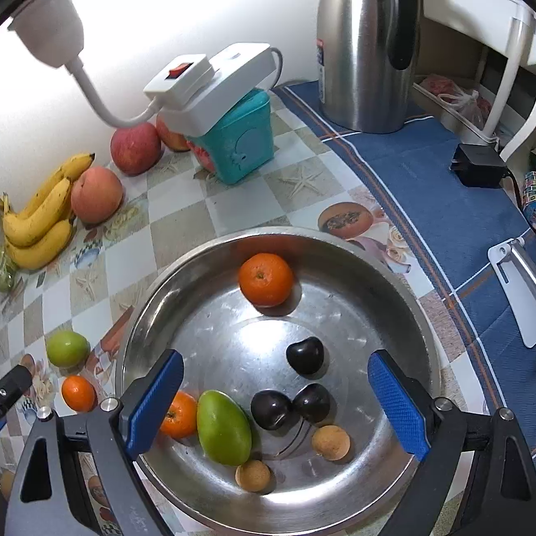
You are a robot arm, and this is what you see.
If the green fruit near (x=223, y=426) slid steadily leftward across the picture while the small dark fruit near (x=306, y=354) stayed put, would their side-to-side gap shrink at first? No
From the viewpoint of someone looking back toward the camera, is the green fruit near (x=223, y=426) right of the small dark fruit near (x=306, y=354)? Yes
